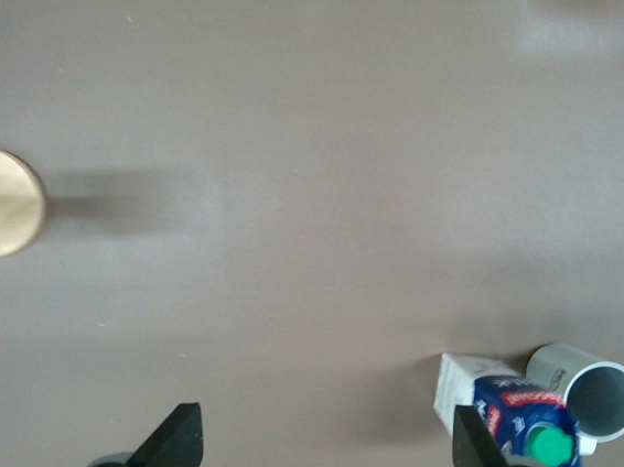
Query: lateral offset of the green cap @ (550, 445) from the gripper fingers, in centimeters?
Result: right: 16.3 centimeters
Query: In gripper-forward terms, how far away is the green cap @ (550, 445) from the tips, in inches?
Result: about 6.3 inches
